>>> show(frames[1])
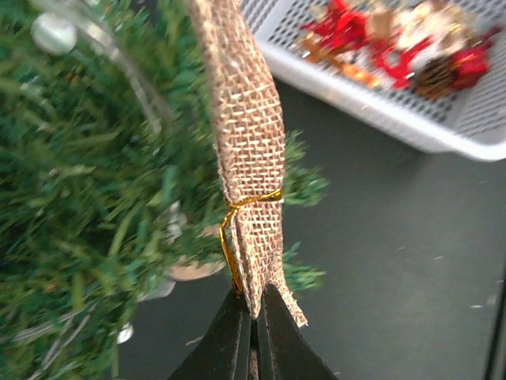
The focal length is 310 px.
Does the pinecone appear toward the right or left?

Right

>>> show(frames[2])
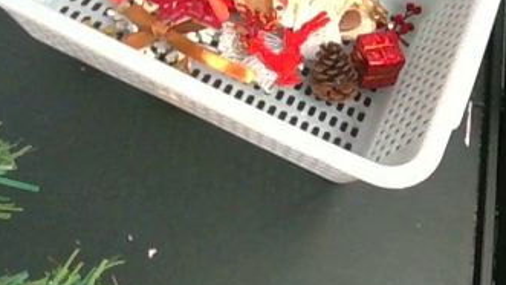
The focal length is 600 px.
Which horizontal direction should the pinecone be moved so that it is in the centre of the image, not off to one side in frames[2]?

Left

